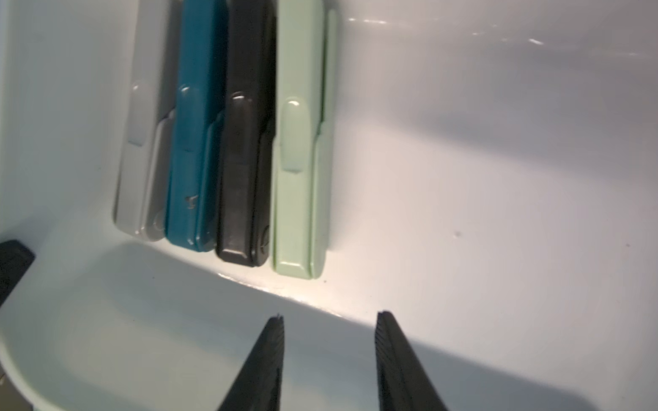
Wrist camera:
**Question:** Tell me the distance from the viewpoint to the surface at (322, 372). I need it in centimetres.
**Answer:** About 18.7 centimetres.

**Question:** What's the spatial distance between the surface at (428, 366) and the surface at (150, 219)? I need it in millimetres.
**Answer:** About 188 millimetres.

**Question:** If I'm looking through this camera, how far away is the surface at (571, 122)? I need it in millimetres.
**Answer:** About 146 millimetres.

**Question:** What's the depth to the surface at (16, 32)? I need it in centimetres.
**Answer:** About 11.8 centimetres.

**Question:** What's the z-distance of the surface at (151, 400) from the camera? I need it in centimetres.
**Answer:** About 15.9 centimetres.

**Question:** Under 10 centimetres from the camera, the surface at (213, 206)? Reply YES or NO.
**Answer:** NO.

